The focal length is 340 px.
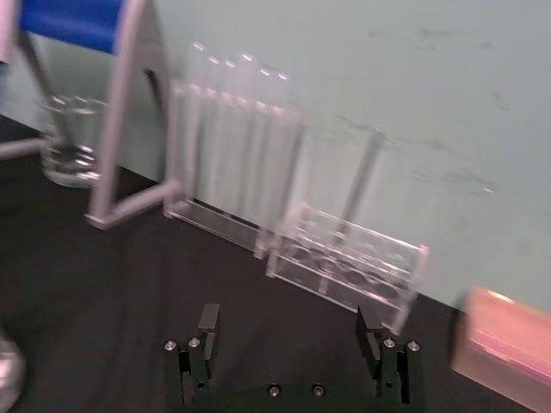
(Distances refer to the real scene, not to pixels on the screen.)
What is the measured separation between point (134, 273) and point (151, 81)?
23.9 centimetres

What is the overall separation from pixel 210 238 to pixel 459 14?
364 millimetres

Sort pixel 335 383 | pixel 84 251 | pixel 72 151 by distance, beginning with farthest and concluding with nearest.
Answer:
pixel 72 151 → pixel 84 251 → pixel 335 383

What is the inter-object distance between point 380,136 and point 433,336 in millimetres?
225

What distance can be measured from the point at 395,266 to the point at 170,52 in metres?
0.420

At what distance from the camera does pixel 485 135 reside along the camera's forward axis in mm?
335

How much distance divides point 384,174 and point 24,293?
0.388 metres

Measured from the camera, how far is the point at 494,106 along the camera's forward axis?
324 mm

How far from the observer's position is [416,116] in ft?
1.178

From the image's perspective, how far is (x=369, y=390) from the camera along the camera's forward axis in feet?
0.945

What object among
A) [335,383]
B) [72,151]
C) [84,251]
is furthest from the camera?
[72,151]

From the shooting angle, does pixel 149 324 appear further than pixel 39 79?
No

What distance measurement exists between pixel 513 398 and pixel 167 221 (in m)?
0.425

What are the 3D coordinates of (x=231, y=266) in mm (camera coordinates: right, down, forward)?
(-50, 71, 402)

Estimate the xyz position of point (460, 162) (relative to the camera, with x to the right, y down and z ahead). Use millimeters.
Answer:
(196, -47, 353)

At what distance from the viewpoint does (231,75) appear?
1.285 ft

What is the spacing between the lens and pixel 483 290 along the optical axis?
362 millimetres

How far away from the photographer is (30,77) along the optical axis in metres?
0.634

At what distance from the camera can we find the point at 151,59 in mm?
400

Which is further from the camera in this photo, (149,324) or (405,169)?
(405,169)

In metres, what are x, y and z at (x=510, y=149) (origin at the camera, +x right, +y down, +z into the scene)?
(0.232, -0.056, 0.329)

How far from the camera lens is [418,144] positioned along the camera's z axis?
14.43 inches

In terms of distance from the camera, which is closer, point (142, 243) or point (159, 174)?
point (142, 243)
